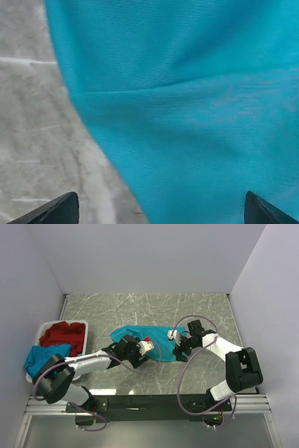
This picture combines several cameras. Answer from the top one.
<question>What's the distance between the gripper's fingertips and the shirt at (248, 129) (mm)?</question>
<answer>52 millimeters away.</answer>
